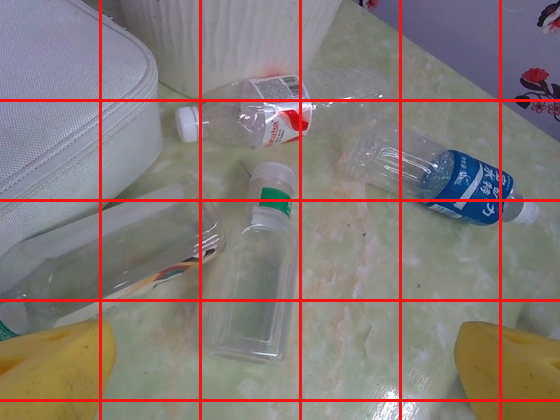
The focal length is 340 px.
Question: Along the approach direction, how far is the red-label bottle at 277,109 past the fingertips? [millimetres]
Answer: 251 mm

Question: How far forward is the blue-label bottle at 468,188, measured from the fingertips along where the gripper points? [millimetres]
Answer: 233 mm

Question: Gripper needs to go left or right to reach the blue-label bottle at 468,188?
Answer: Right

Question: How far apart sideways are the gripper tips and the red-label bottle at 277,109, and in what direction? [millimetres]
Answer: 9 mm left

